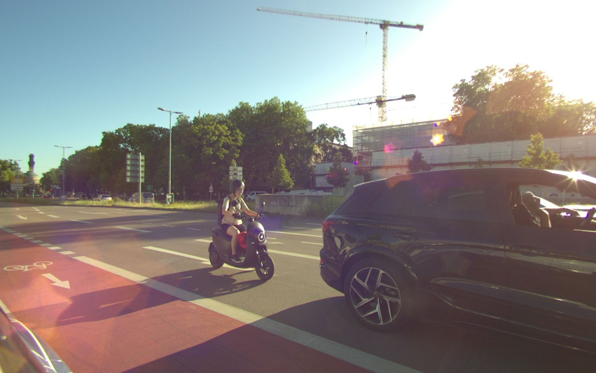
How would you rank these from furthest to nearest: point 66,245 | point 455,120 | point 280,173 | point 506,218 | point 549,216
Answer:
point 455,120
point 280,173
point 66,245
point 549,216
point 506,218

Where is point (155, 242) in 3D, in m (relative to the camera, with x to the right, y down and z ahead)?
(-4.26, 1.62, 9.57)

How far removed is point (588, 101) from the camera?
5534 centimetres

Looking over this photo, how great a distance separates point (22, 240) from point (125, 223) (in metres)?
5.39

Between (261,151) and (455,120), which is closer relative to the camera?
(455,120)

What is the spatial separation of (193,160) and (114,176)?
30.3 m

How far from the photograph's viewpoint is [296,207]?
16833mm

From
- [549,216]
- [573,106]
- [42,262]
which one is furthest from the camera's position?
[573,106]

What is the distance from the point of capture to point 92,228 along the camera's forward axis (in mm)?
13682

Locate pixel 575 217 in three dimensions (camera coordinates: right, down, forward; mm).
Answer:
(3079, 336, 3607)

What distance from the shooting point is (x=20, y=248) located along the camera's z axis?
28.4ft

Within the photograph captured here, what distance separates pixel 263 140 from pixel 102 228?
205ft

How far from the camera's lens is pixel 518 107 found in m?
47.3

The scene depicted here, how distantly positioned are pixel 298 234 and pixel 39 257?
6911 mm

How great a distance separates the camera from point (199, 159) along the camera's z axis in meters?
60.9

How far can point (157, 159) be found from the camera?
7369cm

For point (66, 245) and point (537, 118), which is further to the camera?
point (537, 118)

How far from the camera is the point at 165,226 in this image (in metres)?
13.9

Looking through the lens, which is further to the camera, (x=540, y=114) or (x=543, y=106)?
(x=540, y=114)

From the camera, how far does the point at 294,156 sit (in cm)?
7898

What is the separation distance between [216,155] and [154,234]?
51430 millimetres

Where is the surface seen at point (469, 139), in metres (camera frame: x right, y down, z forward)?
(27.96, -7.35, 52.76)

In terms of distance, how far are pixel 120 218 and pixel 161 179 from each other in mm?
41875
